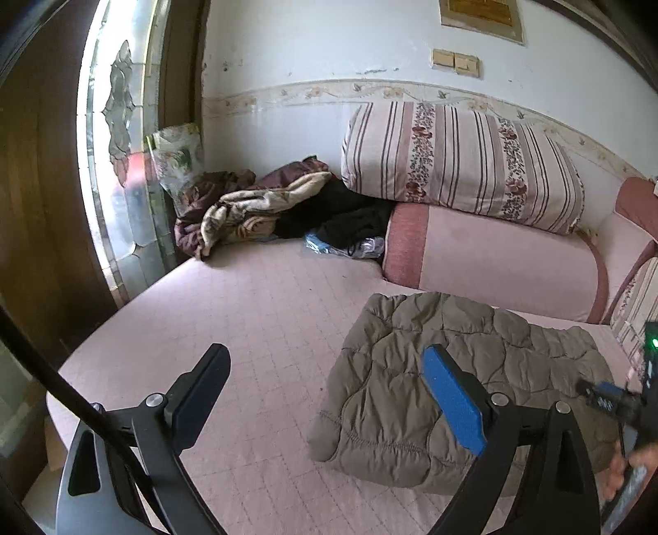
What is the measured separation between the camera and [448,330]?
0.343 metres

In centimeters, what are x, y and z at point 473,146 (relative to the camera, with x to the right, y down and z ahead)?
(41.8, -37.0, 56.9)

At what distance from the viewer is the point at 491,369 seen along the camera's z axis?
10.23 inches

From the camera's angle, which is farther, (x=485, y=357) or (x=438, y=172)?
(x=438, y=172)

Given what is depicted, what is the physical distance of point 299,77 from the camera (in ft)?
2.558

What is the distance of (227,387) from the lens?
351 millimetres

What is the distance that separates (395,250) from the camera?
27.31 inches

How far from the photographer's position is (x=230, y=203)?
75.5 cm

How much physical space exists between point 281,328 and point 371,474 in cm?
33.1

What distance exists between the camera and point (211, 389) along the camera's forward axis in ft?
0.286

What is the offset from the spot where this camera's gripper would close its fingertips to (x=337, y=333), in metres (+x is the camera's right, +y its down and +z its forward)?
(0.020, 0.077, 0.354)

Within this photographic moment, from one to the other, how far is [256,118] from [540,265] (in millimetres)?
1184

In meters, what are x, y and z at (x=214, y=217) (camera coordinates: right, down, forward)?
(-0.343, -0.175, 0.699)

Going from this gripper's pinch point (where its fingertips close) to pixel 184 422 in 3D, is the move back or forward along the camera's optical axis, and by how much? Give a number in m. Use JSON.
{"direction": "back", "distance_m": 0.066}

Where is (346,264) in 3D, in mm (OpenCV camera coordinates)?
(54, -31, 703)

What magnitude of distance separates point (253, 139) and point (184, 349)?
0.914 meters

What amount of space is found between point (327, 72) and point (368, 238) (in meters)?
0.676

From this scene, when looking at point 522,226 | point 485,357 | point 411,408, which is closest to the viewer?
point 411,408

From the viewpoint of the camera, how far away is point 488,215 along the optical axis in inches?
24.15

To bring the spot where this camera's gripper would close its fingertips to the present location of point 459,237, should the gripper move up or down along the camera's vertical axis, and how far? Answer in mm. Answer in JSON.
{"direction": "up", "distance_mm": 138}

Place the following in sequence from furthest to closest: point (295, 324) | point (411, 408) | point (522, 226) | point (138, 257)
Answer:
1. point (138, 257)
2. point (522, 226)
3. point (295, 324)
4. point (411, 408)

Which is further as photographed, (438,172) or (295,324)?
(438,172)

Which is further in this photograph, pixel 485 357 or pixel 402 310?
pixel 402 310

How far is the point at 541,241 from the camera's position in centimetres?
54.5

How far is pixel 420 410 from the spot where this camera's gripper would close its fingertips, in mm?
180

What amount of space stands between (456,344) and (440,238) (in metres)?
0.394

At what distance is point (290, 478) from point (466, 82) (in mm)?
1129
